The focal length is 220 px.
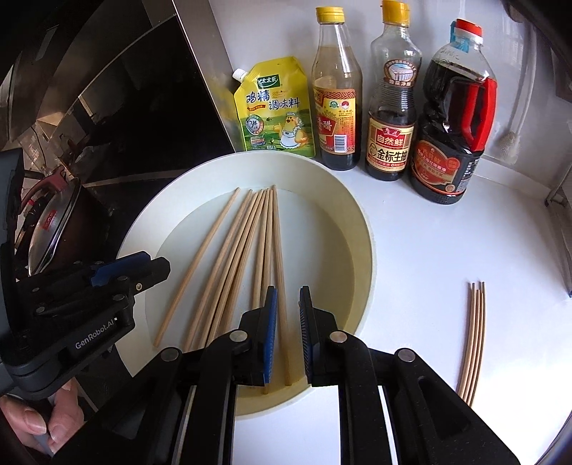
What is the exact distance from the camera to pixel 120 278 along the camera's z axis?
0.348 ft

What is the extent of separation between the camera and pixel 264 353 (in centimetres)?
7.3

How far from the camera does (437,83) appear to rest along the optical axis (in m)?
0.146

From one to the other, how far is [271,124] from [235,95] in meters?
0.082

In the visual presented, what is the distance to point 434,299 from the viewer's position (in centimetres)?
20.2

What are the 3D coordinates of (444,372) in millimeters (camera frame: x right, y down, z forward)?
(168, 136, 158)

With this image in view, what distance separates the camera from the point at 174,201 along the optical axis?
0.276 m

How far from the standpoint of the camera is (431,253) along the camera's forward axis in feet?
0.754

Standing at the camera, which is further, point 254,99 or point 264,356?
point 254,99

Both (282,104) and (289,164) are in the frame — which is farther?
(282,104)

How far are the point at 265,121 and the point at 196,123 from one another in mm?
113

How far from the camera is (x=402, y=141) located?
0.232 m

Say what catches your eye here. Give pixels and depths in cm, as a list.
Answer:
- vinegar bottle [338,93]: 21.0 cm
- red-handled jug [456,118]: 16.7 cm
- yellow seasoning pouch [275,107]: 30.3 cm
- soy sauce bottle [393,97]: 19.2 cm

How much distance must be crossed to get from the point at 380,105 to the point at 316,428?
0.365 meters

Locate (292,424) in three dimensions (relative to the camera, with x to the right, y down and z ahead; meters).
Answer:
(0.005, 0.180, 0.164)

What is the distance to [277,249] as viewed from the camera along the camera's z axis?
23.9 centimetres

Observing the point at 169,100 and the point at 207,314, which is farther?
the point at 169,100

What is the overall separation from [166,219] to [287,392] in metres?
0.266
